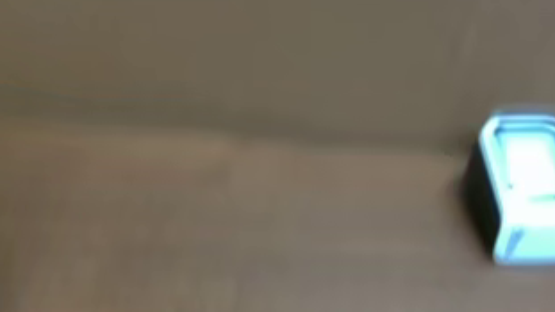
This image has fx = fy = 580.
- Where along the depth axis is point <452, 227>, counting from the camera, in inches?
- 24.0in
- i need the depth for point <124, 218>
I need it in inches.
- 22.5in
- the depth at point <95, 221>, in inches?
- 22.2in
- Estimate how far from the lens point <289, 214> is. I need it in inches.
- 23.6in
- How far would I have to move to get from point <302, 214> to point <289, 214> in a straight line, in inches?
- 0.5in
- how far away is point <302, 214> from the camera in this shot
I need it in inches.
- 23.7in
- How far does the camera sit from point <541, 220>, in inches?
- 21.9in
